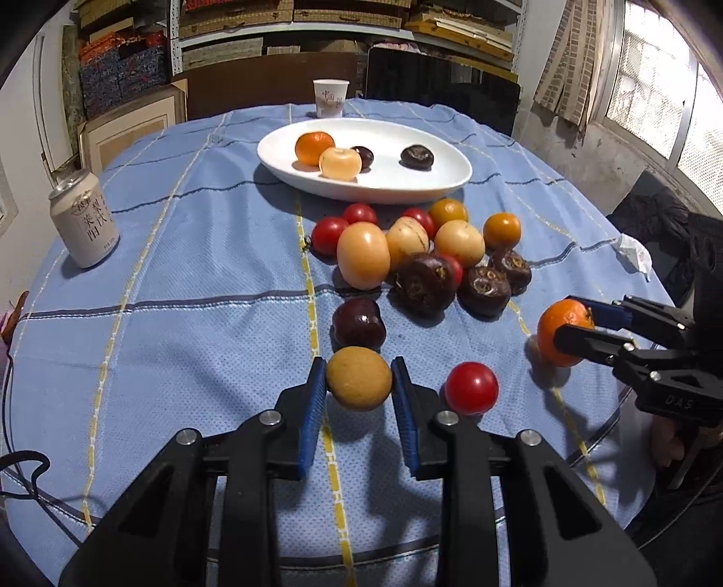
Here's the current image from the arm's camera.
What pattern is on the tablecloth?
Dark and yellow crossing lines
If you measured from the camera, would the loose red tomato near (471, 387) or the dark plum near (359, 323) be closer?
The loose red tomato
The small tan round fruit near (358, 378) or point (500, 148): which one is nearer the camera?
The small tan round fruit near (358, 378)
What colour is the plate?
The plate is white.
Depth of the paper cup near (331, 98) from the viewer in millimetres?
446 mm
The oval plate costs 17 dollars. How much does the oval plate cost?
The oval plate costs 17 dollars.
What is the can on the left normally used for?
It is normally used for holding a drink.
